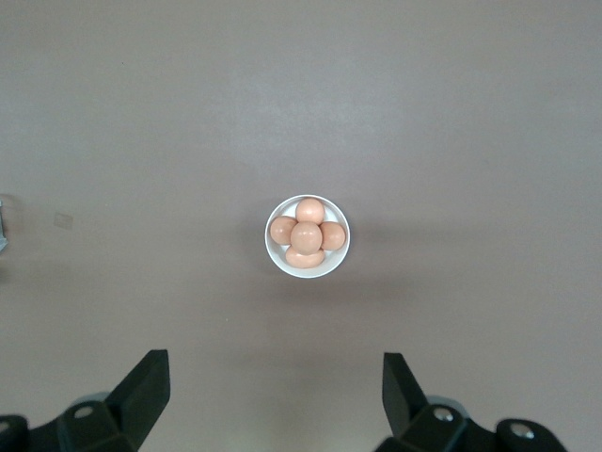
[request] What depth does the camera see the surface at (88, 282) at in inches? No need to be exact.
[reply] About 23 inches from the camera.
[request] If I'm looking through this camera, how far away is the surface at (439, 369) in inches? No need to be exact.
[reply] 23 inches, roughly.
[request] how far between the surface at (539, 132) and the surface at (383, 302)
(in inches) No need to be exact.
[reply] Around 13 inches.
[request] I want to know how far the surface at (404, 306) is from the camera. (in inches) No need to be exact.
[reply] Approximately 22 inches.
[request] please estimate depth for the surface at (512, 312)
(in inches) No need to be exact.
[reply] 22 inches, roughly.
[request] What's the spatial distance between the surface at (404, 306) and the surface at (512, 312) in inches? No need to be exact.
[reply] Roughly 7 inches.
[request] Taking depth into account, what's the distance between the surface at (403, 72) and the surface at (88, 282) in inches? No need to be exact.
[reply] Best guess: 23 inches.
